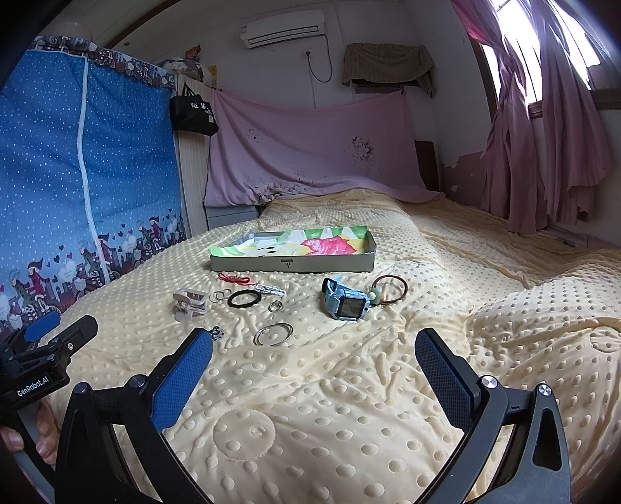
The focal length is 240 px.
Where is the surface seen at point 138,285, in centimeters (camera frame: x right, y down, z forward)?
(-37.5, 5.2, 41.5)

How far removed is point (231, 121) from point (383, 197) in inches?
56.80

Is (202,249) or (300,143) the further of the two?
(300,143)

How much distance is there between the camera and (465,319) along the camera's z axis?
291mm

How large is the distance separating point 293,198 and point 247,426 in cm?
155.2

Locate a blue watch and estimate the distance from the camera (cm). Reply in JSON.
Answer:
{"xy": [345, 302], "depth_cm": 29.9}

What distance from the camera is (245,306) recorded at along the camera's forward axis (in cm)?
35.5

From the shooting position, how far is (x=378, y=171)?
1772 mm

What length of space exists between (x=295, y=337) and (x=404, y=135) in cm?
198.6

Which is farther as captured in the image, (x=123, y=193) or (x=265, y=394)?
(x=123, y=193)

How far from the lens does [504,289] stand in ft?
1.331

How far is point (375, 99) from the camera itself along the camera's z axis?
64.84 inches

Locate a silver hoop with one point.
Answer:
(273,334)

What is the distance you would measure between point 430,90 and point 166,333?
2267 millimetres

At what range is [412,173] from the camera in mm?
1729

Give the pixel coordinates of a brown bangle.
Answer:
(390, 289)

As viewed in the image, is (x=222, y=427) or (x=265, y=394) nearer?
(x=222, y=427)

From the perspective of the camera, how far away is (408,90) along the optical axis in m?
1.561

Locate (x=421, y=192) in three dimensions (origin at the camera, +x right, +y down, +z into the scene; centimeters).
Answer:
(79.2, -50.0, 155.4)

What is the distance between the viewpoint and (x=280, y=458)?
0.378ft
